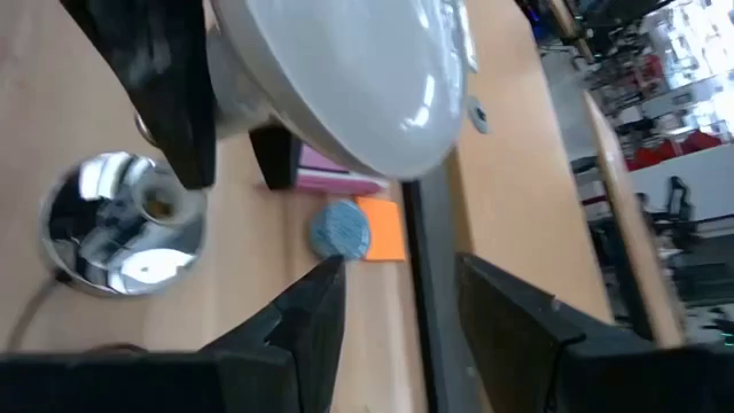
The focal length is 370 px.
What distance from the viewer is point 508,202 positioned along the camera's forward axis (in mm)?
664

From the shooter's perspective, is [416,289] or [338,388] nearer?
[338,388]

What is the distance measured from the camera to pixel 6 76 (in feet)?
0.824

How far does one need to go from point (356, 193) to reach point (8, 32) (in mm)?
317

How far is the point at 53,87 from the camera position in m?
0.268

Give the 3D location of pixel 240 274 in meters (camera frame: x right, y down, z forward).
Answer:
(-0.115, 0.059, 0.325)

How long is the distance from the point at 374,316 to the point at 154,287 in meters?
0.237

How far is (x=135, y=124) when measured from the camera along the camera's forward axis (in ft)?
0.990

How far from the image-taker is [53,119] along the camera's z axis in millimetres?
262

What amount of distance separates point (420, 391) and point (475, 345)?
15.23 inches

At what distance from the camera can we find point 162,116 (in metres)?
0.124

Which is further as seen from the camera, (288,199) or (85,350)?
(288,199)

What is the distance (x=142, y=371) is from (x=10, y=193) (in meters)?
0.291

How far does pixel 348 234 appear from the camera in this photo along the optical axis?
385 mm

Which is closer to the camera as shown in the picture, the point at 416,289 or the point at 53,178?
the point at 53,178

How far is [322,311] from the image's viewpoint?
0.072m

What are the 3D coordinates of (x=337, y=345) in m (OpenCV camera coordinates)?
(-0.008, 0.034, 0.091)
